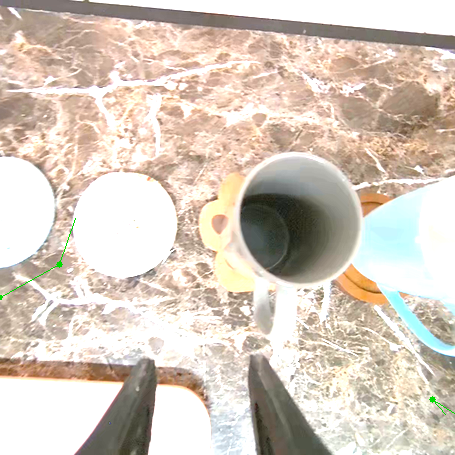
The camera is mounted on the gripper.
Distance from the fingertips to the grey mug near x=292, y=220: 188 mm.
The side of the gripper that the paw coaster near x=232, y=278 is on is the right.
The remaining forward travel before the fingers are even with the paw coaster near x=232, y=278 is 152 mm.
